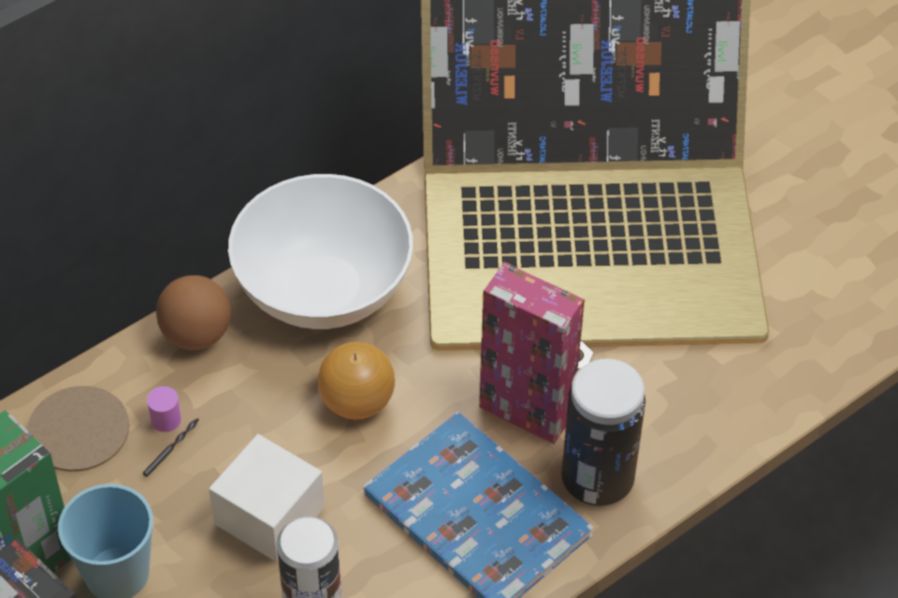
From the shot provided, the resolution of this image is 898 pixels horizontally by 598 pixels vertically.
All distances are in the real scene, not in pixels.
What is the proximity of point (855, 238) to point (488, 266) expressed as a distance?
15.20 inches

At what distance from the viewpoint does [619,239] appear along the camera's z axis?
2.142 metres

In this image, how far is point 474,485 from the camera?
1.954 m

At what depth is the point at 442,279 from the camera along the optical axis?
6.919 feet

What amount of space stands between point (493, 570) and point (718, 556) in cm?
79.5

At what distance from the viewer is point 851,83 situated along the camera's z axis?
229.8cm

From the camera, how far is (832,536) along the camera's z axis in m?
2.648

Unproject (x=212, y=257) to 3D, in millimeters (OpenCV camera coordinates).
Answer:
(-282, -50, 2481)

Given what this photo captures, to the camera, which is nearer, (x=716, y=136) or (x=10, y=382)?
(x=716, y=136)

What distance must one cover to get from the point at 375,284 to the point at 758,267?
39.1cm

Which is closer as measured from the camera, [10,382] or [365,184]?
[365,184]

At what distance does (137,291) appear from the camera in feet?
7.965

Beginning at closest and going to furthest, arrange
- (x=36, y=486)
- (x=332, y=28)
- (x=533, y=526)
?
(x=36, y=486), (x=533, y=526), (x=332, y=28)

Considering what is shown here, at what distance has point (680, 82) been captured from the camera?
2168 mm

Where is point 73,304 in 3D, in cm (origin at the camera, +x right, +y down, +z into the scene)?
(-42.8, 0.6, 236.6)

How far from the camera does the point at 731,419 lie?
202.1 cm

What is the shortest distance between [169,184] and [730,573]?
2.837ft
